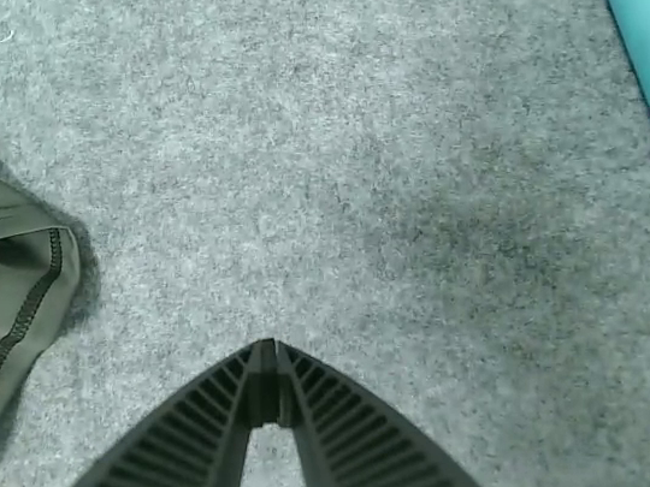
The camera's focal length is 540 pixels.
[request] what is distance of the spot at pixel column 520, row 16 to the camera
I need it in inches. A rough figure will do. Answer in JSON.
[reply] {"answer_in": 10}
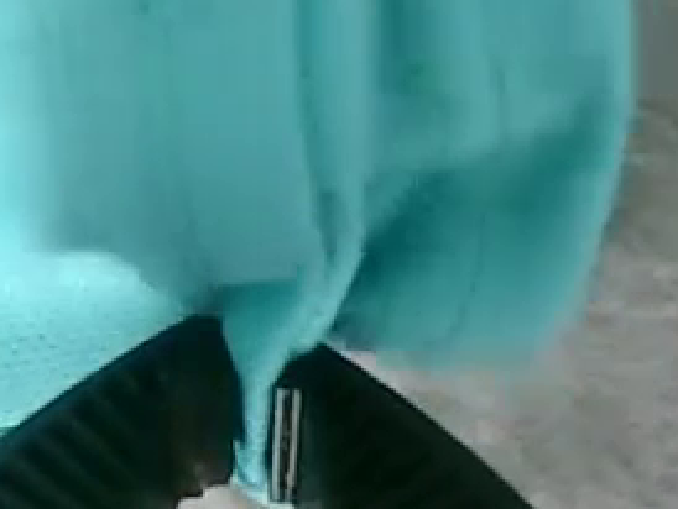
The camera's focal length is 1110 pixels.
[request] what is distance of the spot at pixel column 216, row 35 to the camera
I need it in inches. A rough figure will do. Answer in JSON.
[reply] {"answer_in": 4}
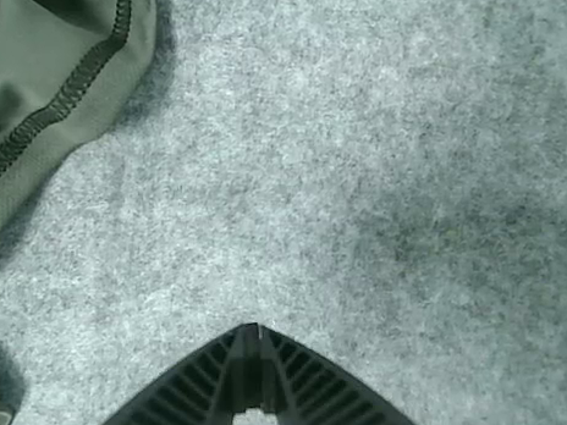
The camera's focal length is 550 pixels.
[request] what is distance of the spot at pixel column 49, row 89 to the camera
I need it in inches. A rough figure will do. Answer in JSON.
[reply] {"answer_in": 7}
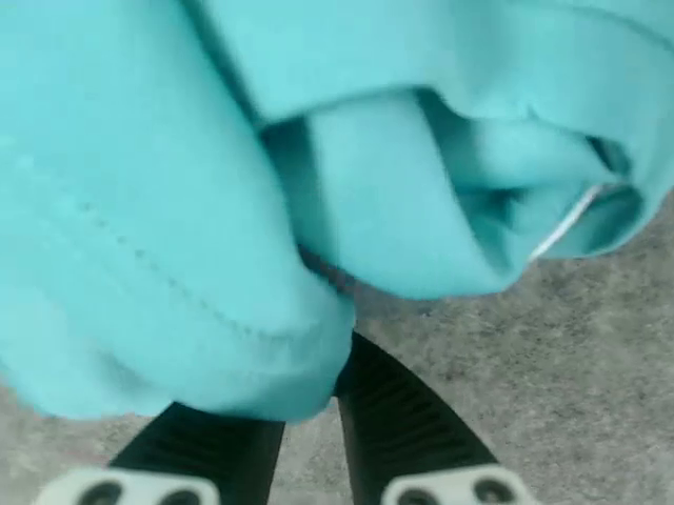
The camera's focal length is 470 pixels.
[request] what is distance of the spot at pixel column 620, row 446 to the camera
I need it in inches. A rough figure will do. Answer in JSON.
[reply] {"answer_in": 5}
